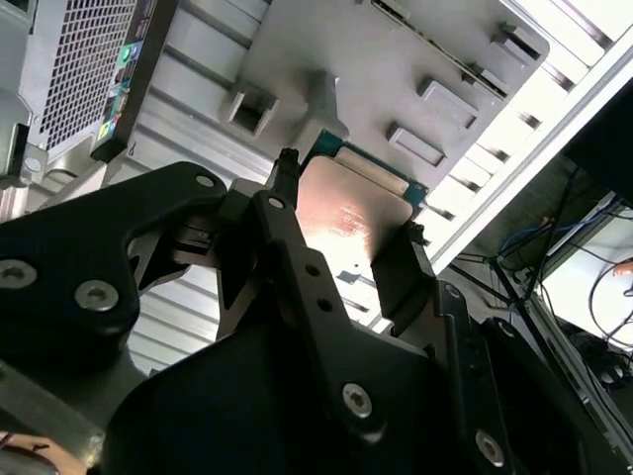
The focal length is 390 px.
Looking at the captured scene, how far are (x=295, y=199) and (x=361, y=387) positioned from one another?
66 millimetres

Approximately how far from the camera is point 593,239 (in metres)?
1.268

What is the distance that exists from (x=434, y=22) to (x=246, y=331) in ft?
1.069

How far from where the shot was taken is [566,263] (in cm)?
132.5

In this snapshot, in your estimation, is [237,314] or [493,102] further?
[493,102]

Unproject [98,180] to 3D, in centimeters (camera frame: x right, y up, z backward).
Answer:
(-18.5, 4.7, -33.3)

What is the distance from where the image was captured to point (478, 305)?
5.392 feet

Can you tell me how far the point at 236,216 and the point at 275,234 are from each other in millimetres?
17

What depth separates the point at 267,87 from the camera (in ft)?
1.137

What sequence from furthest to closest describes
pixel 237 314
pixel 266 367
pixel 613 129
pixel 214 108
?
pixel 613 129
pixel 214 108
pixel 237 314
pixel 266 367

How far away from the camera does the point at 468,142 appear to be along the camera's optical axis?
37.0 cm

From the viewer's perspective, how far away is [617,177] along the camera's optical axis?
1.043 m

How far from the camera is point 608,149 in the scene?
43.51 inches

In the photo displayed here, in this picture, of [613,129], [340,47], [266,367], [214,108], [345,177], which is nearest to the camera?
[266,367]

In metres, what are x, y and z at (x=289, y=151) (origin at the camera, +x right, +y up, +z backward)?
(-0.009, 0.031, -0.145)

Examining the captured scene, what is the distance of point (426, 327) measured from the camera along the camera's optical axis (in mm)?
106

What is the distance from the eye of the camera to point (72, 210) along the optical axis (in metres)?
0.076

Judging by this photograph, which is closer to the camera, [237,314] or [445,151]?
[237,314]

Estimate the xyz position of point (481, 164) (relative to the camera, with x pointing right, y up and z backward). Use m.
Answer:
(0.166, 0.071, -0.390)

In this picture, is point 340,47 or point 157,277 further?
point 340,47

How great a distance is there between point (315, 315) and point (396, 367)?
2.2 cm

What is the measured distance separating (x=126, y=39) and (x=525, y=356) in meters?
0.318

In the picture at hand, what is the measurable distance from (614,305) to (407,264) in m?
1.702
